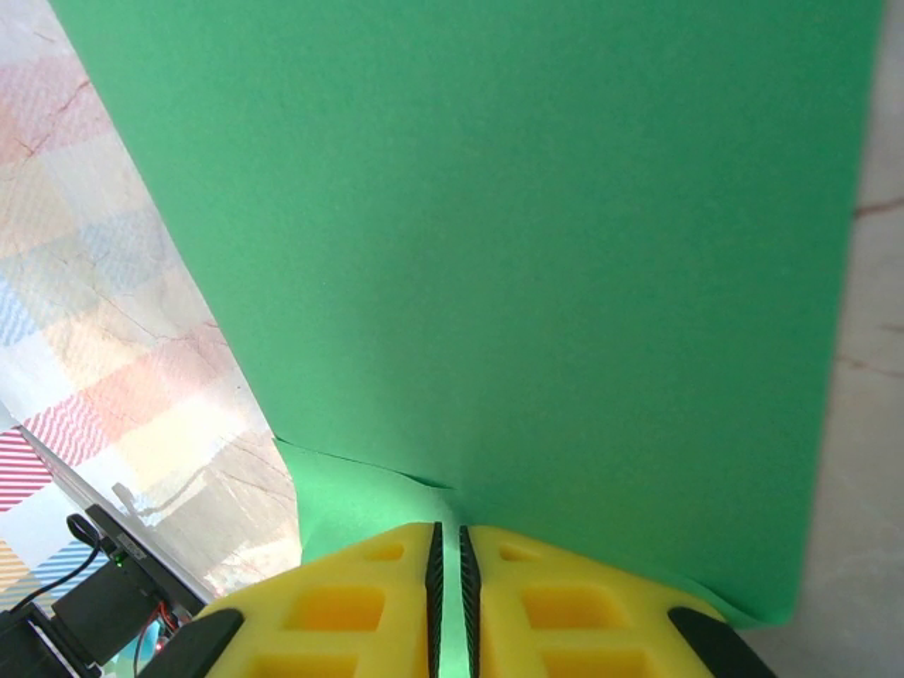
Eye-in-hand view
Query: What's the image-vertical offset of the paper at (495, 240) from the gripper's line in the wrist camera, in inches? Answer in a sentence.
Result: Move 2.2 inches up.
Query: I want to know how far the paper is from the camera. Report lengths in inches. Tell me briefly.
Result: Approximately 2.3 inches.
